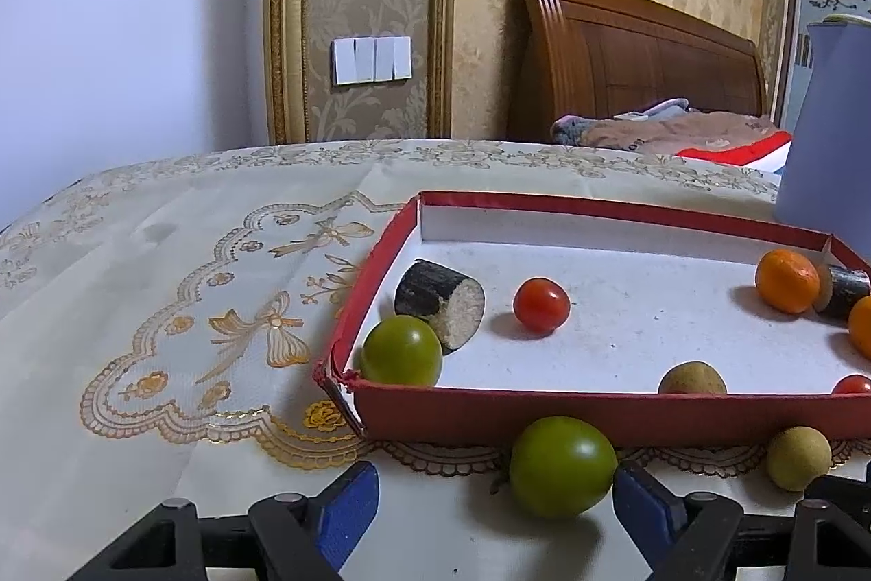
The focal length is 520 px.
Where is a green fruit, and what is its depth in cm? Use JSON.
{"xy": [564, 461], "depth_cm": 14.9}
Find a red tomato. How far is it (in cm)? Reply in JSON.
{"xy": [541, 304], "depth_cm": 24.1}
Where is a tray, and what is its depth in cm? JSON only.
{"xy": [659, 282], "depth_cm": 30.3}
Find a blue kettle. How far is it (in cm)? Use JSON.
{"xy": [857, 174], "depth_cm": 35.6}
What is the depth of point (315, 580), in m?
0.068
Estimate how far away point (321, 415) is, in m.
0.197
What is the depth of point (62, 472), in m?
0.152
